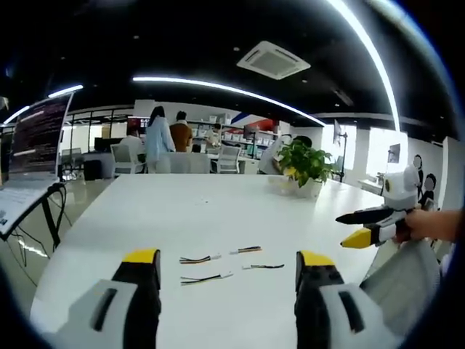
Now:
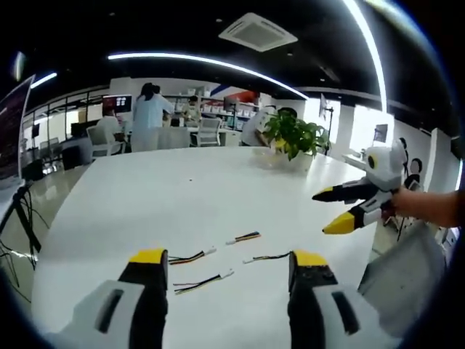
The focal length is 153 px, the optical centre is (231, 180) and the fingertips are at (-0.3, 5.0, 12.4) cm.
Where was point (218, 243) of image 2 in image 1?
[223, 251]
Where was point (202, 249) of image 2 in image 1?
[209, 254]
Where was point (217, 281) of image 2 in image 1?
[217, 280]
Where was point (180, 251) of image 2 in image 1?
[188, 254]
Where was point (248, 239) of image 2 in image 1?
[250, 251]
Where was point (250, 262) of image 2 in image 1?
[249, 269]
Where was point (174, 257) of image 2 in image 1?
[183, 257]
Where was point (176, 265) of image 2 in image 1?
[185, 265]
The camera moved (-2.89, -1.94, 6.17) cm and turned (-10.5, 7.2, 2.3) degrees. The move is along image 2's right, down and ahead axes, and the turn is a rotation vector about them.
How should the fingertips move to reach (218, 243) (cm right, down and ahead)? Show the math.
Same point in image 1: (223, 251)
Lens distortion: too large to triangulate
Depth by eye ~ 28.4 cm
Right of the camera ~ -2.7 cm
Down from the camera ~ 12.5 cm
Offset = (right, down, depth) - fingertips = (-2.7, 12.5, 28.4) - (-0.3, 5.0, 12.4) = (-2.4, 7.5, 16.0) cm
Between the fingers? no
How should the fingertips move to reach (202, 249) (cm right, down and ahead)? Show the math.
Same point in image 1: (209, 254)
Lens distortion: too large to triangulate
Depth by eye ~ 26.4 cm
Right of the camera ~ -5.5 cm
Down from the camera ~ 13.0 cm
Offset = (right, down, depth) - fingertips = (-5.5, 13.0, 26.4) - (-0.3, 5.0, 12.4) = (-5.2, 8.0, 14.0) cm
Between the fingers? no
